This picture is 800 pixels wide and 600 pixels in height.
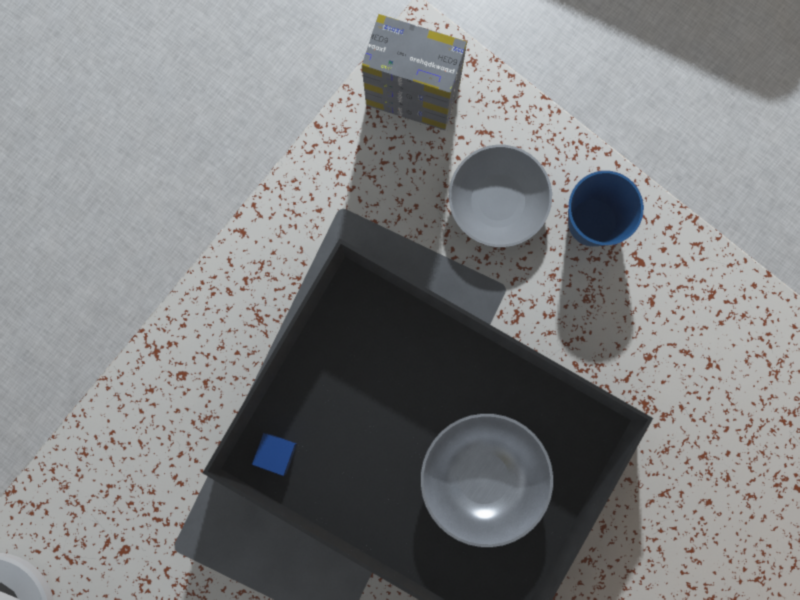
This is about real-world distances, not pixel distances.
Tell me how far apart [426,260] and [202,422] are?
1.079 feet

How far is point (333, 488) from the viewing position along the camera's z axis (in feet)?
5.452

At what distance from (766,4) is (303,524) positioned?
131.2 cm

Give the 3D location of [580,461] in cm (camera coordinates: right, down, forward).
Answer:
(21.3, 19.1, 166.4)

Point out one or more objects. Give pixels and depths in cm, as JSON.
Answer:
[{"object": "box", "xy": [412, 71], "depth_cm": 151.9}, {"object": "bowl", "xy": [486, 480], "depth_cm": 165.8}]

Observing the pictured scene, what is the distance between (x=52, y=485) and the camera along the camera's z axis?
1666 millimetres

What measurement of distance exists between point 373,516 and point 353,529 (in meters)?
0.028

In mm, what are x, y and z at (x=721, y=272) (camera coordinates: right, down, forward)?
(385, -33, 1688)

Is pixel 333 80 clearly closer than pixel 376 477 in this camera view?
No

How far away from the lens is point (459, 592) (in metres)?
1.650

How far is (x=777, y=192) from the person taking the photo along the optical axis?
7.692 ft

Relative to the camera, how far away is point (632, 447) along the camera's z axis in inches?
61.04

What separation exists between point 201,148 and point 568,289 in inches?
34.90

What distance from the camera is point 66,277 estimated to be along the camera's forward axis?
233.3 centimetres

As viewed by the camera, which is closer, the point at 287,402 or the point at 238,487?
the point at 238,487

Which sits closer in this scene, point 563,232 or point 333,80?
point 563,232

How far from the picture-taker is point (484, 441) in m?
1.658

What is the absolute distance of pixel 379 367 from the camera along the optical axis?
1675 mm
